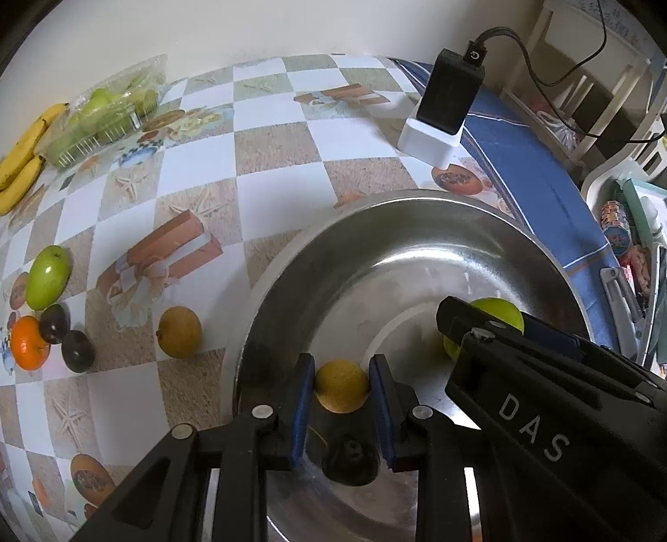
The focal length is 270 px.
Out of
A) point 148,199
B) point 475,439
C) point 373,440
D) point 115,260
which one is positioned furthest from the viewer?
point 148,199

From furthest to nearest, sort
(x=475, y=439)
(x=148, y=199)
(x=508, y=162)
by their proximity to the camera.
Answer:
(x=508, y=162), (x=148, y=199), (x=475, y=439)

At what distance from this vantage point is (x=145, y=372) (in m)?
0.119

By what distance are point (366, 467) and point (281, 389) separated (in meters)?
0.057

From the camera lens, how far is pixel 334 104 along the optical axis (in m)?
0.235

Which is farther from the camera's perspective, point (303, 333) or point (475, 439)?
point (303, 333)

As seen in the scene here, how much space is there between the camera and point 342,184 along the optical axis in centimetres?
18.6

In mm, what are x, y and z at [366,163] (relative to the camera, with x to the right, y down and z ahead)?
(26, -86, 200)

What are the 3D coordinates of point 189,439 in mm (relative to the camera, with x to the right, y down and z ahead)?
(-41, 47, 57)

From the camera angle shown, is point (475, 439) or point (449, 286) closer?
point (475, 439)

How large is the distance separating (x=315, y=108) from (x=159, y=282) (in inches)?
8.20

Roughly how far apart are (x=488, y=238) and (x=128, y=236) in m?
0.254

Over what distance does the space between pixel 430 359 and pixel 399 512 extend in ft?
0.305

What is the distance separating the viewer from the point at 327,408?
0.362 feet

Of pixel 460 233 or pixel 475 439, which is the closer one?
pixel 475 439

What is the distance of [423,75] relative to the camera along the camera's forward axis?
0.984 feet

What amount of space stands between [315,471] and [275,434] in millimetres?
64

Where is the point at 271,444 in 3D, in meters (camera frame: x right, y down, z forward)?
(-0.018, 0.049, 0.063)

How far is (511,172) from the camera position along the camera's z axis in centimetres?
22.7

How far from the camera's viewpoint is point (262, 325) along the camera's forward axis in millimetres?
112

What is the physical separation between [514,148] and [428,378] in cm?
29.8

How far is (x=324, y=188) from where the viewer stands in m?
0.183

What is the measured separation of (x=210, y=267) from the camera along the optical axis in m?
0.150
